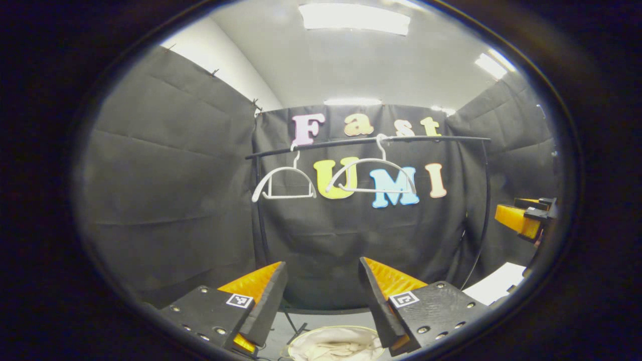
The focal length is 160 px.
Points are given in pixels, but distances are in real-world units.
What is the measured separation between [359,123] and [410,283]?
121.6 centimetres

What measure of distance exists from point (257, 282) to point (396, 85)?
3.353 meters

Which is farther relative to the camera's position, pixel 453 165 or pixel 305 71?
pixel 305 71

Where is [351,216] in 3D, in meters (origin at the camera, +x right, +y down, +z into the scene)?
(0.210, 0.255, 1.028)

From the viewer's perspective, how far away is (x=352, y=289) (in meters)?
0.923

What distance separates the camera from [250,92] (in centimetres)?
177.9

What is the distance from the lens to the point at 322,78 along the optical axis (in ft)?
7.955

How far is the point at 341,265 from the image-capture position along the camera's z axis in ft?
3.179

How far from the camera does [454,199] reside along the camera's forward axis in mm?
876

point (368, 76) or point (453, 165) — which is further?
point (368, 76)

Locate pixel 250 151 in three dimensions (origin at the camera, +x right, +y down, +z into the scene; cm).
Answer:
(-57.3, -29.1, 119.9)

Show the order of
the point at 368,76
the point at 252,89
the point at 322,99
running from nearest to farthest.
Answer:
the point at 252,89 < the point at 368,76 < the point at 322,99

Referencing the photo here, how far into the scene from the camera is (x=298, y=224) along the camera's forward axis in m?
1.053

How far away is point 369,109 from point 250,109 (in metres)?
1.043

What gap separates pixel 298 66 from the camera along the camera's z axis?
210.9 cm

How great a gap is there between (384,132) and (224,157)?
45.19 inches

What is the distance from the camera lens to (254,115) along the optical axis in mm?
1274
